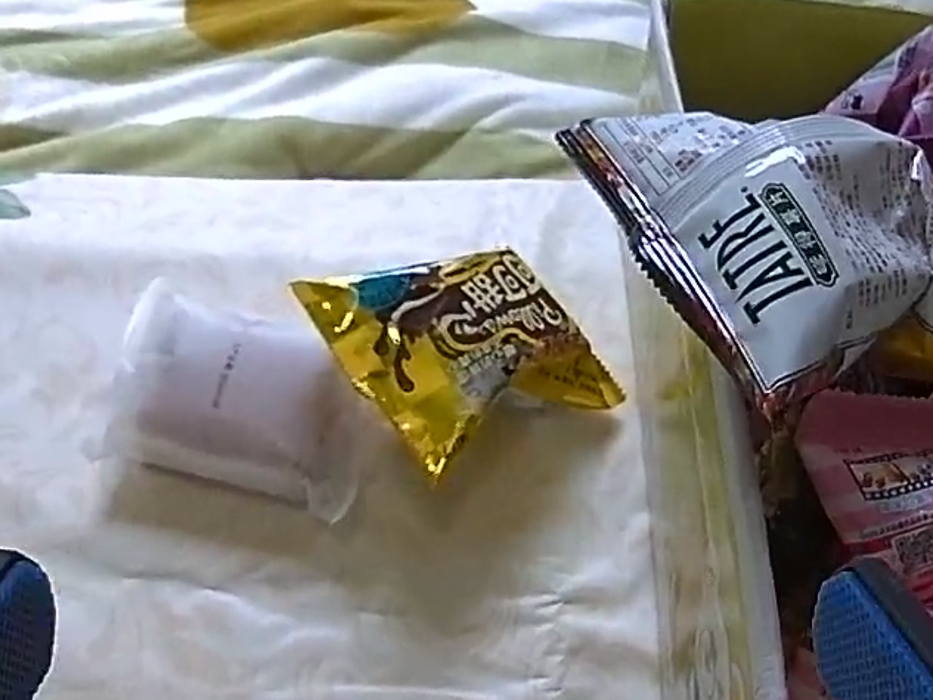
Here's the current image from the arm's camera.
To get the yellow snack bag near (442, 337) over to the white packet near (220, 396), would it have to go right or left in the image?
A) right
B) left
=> B) left
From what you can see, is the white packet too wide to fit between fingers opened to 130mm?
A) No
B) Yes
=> A) No
